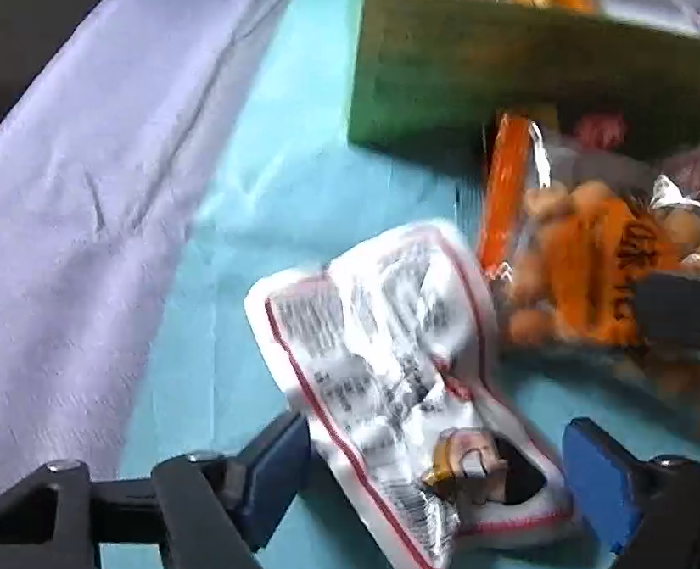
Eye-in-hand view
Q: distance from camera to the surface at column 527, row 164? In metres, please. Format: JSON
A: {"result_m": 0.178}
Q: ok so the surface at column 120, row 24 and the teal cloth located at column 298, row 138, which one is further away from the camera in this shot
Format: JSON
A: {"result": "surface at column 120, row 24"}
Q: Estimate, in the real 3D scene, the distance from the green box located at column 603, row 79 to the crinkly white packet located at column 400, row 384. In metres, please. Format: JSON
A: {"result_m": 0.144}
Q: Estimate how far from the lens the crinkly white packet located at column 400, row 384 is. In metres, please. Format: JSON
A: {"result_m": 0.156}
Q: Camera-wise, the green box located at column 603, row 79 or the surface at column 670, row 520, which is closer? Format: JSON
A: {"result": "surface at column 670, row 520"}
